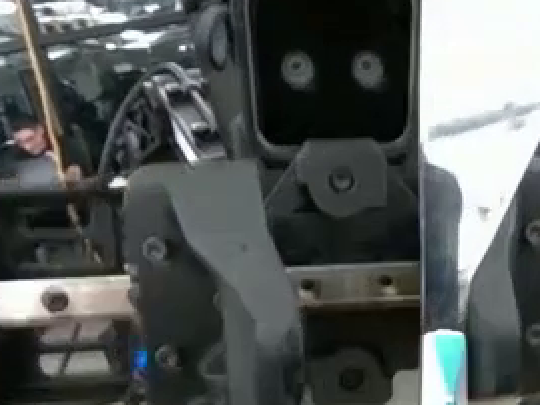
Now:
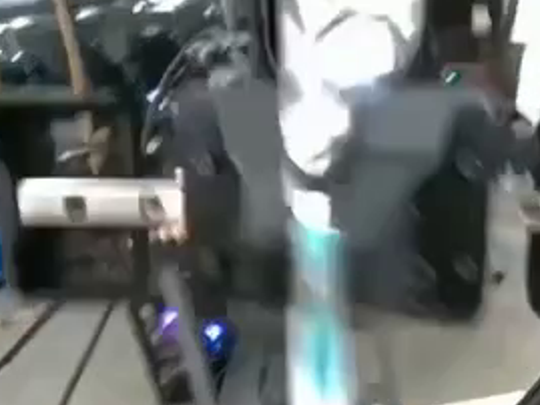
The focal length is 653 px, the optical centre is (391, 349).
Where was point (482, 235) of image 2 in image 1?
moved
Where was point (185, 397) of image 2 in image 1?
out of view
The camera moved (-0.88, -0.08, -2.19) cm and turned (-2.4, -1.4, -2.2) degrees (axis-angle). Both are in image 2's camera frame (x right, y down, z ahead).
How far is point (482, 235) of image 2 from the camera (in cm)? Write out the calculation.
In image 1: it moved, so can't triangulate
Depth ≈ 16.3 cm
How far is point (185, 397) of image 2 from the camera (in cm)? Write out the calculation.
In image 1: out of view, so can't triangulate
Depth ≈ 260.1 cm
